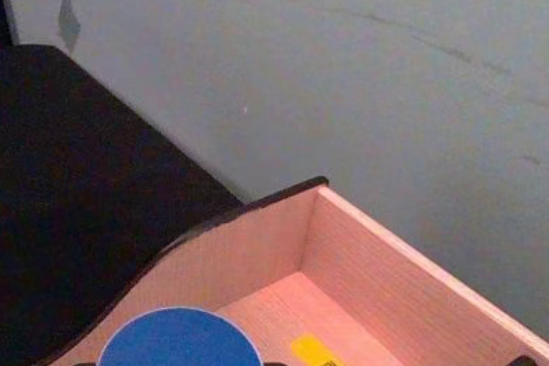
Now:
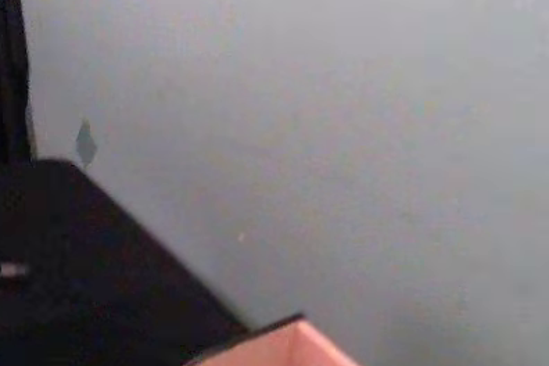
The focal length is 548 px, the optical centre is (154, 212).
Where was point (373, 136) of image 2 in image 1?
out of view
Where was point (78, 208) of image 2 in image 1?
[60, 95]
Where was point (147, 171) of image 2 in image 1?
[136, 45]
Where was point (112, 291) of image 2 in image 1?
[99, 181]
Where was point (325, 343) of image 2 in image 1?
[353, 209]
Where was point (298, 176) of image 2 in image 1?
[316, 21]
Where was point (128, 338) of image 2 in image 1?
[116, 230]
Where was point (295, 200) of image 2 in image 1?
[312, 53]
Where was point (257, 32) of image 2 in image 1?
out of view
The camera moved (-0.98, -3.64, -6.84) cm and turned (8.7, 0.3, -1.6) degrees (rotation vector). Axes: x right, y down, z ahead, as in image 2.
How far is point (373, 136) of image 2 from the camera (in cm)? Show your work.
In image 1: out of view, so can't triangulate
Depth: about 35.3 cm
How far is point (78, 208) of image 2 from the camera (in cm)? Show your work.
In image 1: (60, 95)
Lens distortion: small
Without the rotation = (60, 95) rotated by (-8.7, -0.3, 1.6) degrees = (61, 177)
Parallax in y = 177 - 208 = -31 px
Pixels from centre = 177 - 212 = -35 px
Depth = (focal length * move down - pixels from centre * move ahead) / parallax = (548 * (-3.64) - (-35) * (-6.84)) / (-31) = (-1994.72 - 239.4) / (-31) = -2234.12 / (-31) = 72.1 cm
